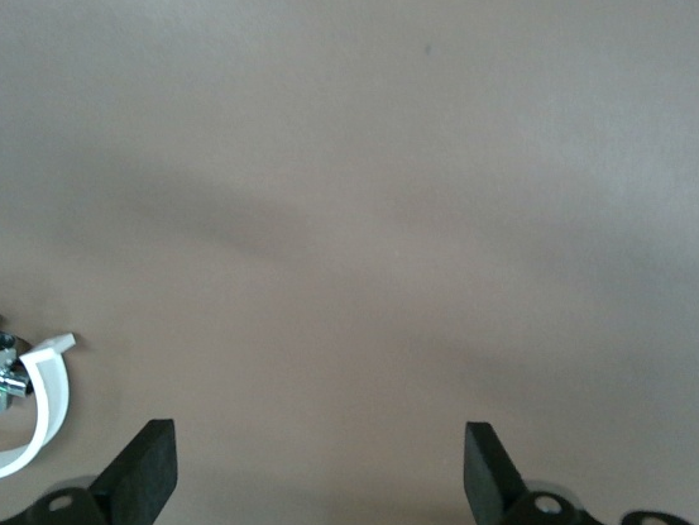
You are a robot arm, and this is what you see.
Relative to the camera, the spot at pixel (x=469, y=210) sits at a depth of 30.6 cm.
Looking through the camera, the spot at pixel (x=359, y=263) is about 32.1 cm away.
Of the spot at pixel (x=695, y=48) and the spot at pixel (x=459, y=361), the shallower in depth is the spot at pixel (x=695, y=48).
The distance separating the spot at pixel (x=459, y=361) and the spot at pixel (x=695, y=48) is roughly 23.1 cm.
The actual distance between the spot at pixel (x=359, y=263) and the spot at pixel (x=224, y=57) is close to 14.9 cm.
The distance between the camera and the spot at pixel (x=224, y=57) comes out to 28.5 cm.
